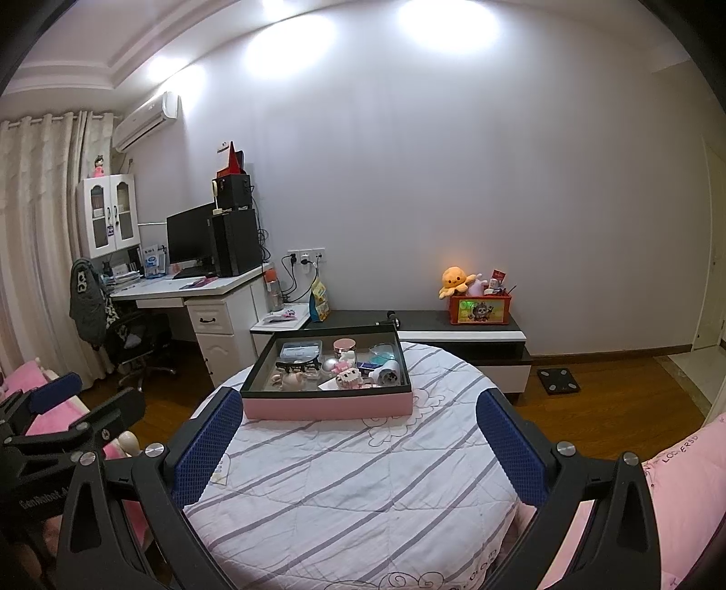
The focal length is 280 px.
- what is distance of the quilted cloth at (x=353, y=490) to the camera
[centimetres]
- 29.5 centimetres
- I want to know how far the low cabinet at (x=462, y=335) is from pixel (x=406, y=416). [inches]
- 38.6 inches
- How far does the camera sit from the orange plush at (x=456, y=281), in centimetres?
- 137.5 centimetres
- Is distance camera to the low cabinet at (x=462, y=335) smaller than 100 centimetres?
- no
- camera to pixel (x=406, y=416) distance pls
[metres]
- 0.420 metres
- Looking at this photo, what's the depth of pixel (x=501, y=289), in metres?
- 1.405 metres
